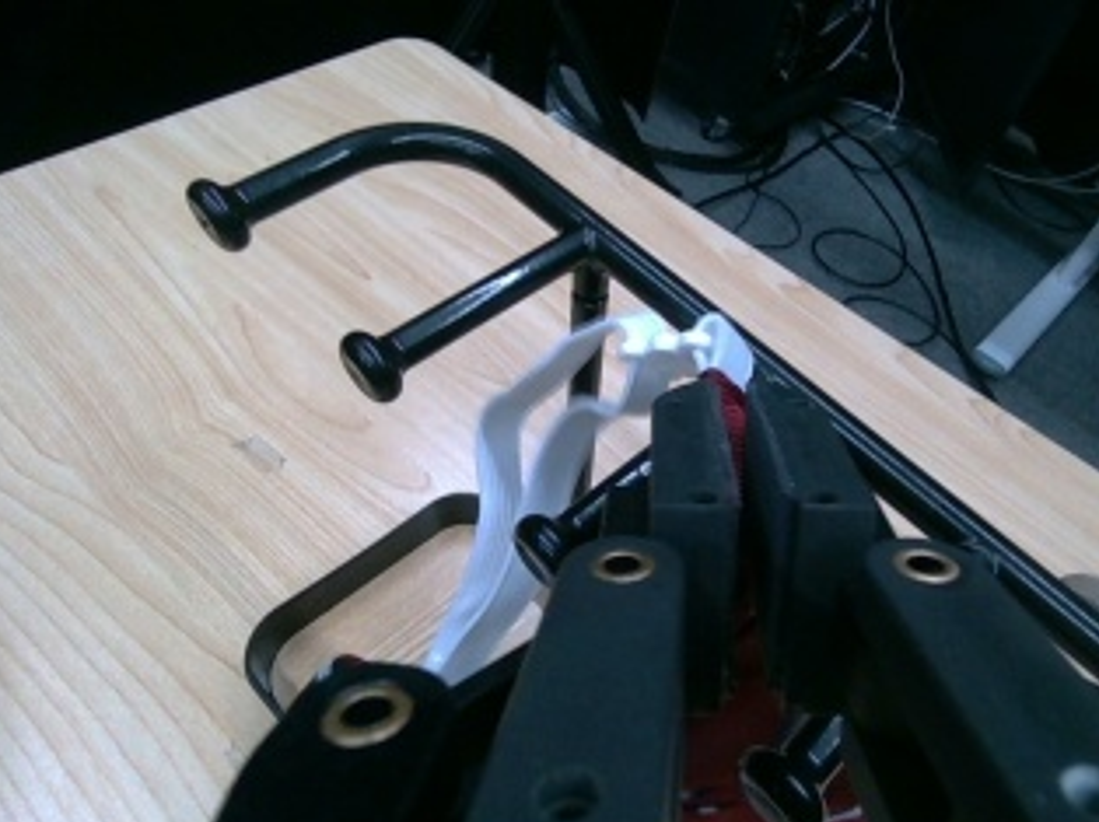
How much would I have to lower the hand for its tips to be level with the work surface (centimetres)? ~19.6 cm
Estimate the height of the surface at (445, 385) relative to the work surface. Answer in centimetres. ~0.0 cm
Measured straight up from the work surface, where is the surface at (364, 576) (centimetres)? ~1.7 cm
